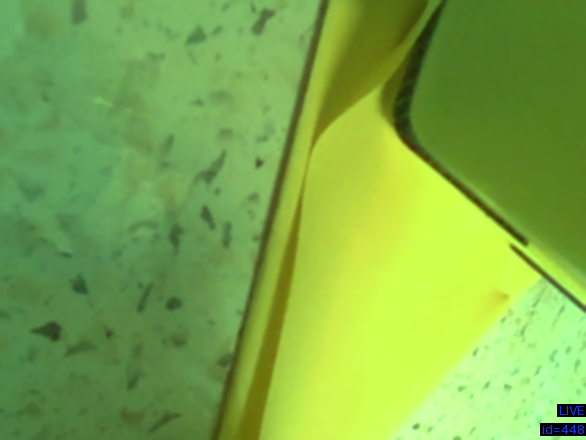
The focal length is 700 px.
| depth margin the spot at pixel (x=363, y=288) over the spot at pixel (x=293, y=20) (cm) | 2 |
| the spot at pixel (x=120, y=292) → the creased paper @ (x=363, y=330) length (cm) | 4 |
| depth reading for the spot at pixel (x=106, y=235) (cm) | 6 |
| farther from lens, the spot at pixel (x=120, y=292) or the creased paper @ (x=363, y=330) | creased paper @ (x=363, y=330) |
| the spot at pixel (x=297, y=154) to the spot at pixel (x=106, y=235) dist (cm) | 2 |
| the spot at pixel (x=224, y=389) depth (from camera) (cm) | 8 |
